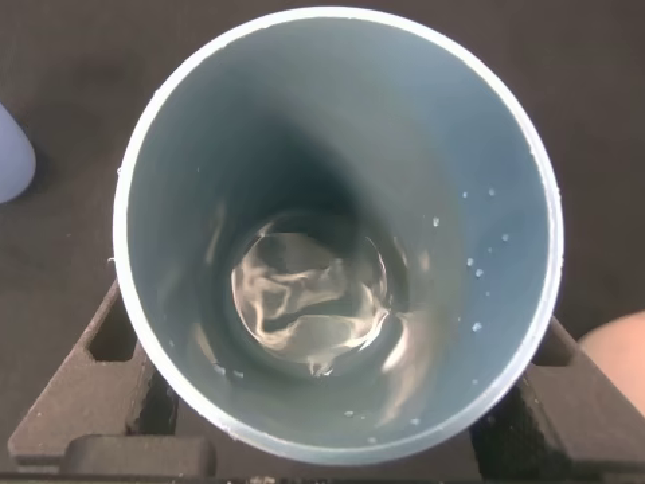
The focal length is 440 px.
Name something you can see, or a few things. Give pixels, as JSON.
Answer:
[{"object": "teal cup", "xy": [333, 162]}]

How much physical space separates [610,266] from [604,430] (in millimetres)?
247

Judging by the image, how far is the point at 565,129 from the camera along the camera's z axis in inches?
12.07

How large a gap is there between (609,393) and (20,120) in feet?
1.124

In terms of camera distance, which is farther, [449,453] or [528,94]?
[528,94]

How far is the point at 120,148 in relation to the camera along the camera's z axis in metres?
0.279

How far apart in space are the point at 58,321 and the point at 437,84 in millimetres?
256

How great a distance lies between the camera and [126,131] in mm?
283

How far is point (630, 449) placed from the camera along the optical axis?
2.89 inches

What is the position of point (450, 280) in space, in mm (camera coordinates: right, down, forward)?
(33, 10, 116)

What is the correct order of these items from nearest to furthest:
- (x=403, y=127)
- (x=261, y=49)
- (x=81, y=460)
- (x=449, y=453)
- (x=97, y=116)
(x=81, y=460) → (x=261, y=49) → (x=403, y=127) → (x=449, y=453) → (x=97, y=116)

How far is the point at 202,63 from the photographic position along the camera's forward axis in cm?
7.8

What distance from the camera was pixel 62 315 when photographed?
251 mm

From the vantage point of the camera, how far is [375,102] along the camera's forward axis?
0.104 m

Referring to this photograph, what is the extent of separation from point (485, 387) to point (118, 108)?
0.293m

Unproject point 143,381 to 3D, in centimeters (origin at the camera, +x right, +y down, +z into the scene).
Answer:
(-3.4, 2.6, 7.9)

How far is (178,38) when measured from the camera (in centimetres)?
30.2

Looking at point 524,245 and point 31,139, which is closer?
point 524,245
